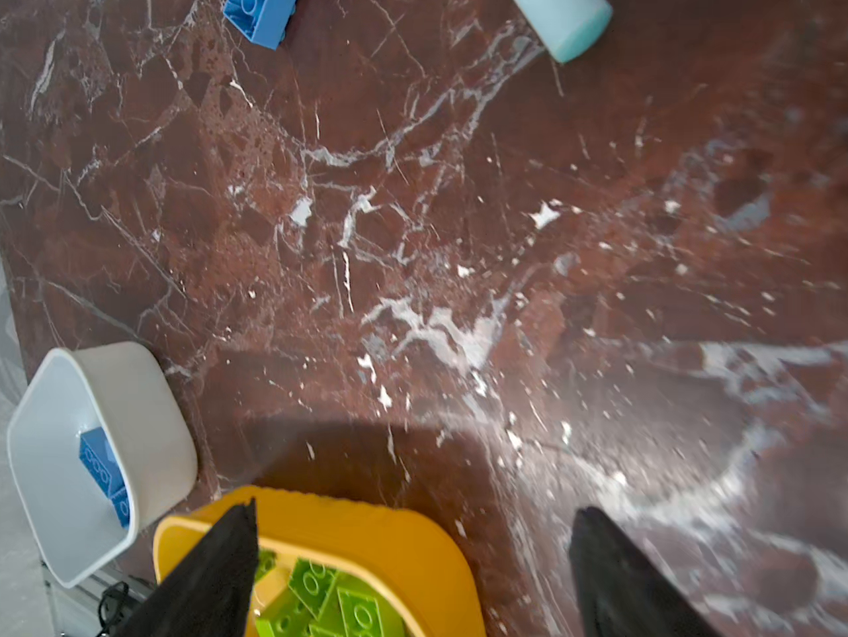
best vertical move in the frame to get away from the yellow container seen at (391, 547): up
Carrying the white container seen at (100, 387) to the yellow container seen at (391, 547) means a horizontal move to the right in the frame.
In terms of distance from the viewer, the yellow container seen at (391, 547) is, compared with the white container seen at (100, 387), closer.
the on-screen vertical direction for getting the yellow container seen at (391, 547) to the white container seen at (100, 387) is up
